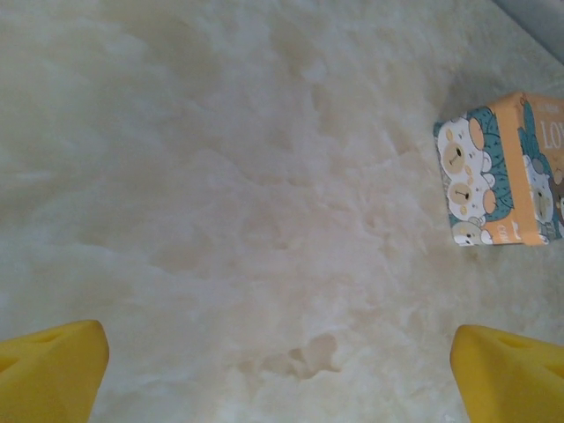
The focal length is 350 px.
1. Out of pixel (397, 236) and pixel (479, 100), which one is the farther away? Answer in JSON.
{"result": "pixel (479, 100)"}
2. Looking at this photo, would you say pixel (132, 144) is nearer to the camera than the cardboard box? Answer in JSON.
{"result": true}
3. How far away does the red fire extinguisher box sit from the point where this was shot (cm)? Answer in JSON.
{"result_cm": null}
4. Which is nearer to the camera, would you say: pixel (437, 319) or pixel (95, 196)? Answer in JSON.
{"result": "pixel (95, 196)"}
